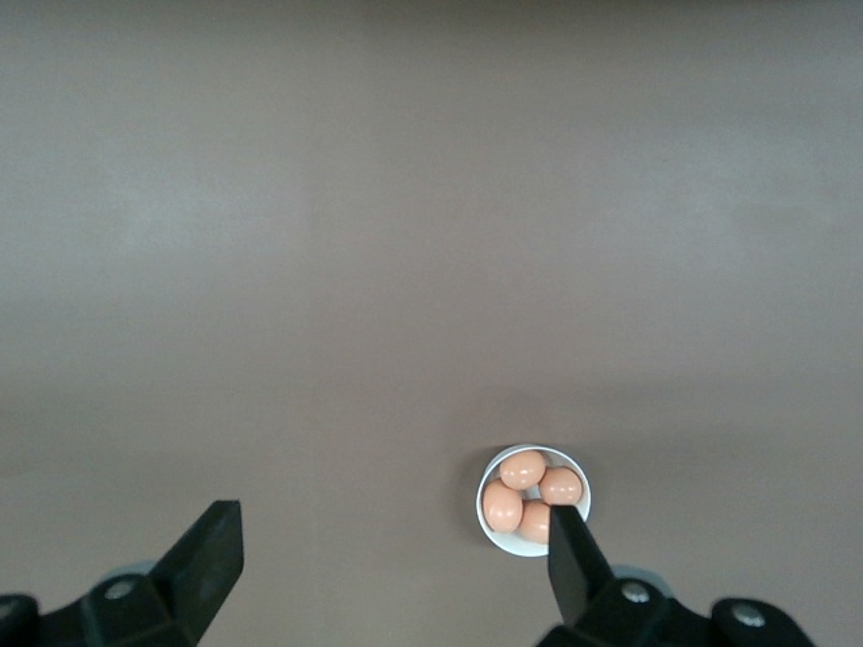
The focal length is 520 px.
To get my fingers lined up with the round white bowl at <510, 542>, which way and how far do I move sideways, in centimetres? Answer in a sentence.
To line the gripper up with the round white bowl at <510, 542>, it needs to move 9.2 centimetres right.
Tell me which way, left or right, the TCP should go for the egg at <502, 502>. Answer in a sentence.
Measured against the claw, the egg at <502, 502> lies right.
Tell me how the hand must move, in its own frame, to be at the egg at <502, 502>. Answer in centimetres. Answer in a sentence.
In the end effector's own frame, reaching the egg at <502, 502> takes a move of 8.3 centimetres right, 16.2 centimetres down and 35.1 centimetres forward.
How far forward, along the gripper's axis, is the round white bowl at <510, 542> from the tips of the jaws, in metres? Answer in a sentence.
The remaining forward travel before the fingers are even with the round white bowl at <510, 542> is 0.351 metres.
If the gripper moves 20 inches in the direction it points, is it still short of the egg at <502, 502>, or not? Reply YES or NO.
NO
